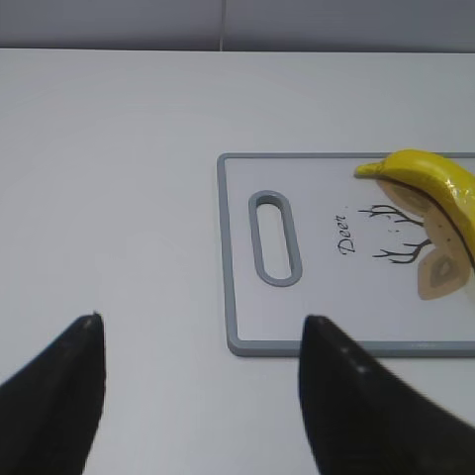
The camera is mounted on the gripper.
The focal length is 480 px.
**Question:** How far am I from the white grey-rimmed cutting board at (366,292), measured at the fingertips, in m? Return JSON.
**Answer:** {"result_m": 0.321}

